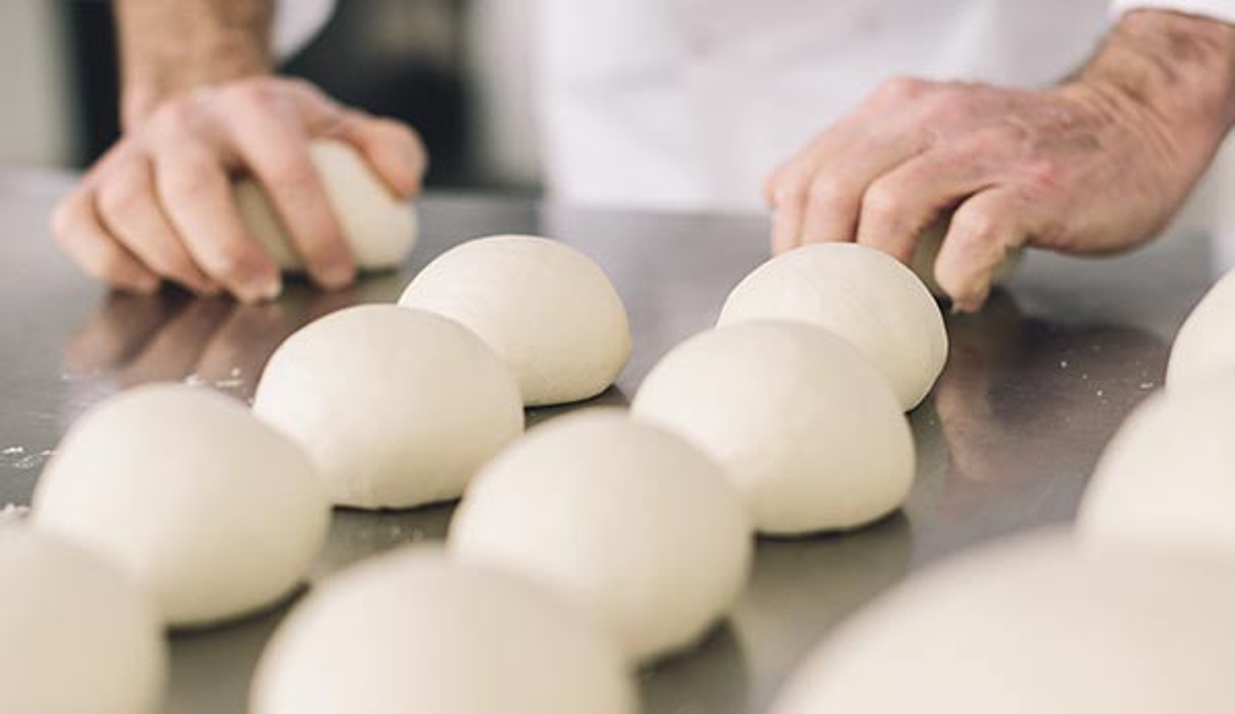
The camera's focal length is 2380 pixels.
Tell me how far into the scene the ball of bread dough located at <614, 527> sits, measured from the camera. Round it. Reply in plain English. Around 67 cm.
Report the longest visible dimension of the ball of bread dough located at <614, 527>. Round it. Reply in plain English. around 8 cm
